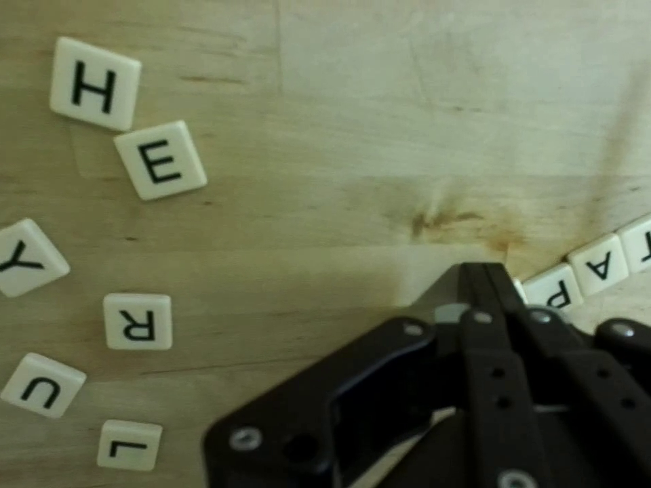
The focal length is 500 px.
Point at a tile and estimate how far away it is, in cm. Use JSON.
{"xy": [16, 256], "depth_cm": 14.1}
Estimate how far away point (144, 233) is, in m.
0.149
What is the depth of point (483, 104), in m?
0.150
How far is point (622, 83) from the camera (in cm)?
15.5
